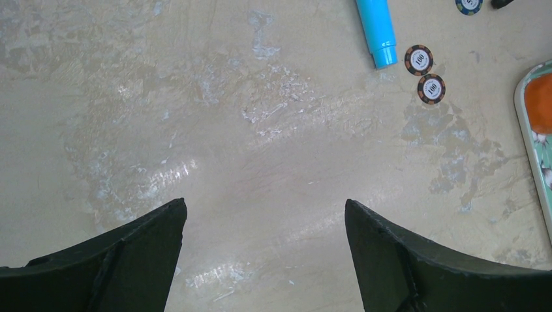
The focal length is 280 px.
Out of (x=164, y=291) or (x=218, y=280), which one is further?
(x=218, y=280)

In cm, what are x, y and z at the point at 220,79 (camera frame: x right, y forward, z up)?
(-6.3, 32.3, 8.8)

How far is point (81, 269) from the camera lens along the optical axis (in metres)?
0.07

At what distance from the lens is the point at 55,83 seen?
0.30 meters

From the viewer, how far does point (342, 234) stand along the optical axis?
350mm

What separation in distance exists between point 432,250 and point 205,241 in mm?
284

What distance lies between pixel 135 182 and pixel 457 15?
1.502 ft

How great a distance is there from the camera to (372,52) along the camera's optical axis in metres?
0.34

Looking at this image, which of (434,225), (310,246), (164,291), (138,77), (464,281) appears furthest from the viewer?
(434,225)

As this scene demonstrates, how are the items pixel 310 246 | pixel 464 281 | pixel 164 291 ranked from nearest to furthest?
1. pixel 464 281
2. pixel 164 291
3. pixel 310 246

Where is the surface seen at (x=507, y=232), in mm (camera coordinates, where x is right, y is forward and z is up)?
(330, 389, -110)

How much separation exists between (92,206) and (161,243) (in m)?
0.24

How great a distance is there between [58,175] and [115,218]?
2.91 inches

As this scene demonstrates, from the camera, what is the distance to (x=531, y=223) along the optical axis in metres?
0.40

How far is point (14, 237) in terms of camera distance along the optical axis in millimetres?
293

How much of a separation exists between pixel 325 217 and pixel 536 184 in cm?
31.8

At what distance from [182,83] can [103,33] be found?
96 mm

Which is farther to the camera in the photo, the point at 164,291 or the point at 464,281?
the point at 164,291

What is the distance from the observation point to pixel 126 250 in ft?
0.29

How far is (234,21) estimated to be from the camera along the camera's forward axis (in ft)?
1.06

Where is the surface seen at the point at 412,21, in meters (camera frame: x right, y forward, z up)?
(0.176, 0.359, 0.174)

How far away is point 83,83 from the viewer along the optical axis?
300 mm

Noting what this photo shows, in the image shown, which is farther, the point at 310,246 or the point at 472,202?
the point at 472,202
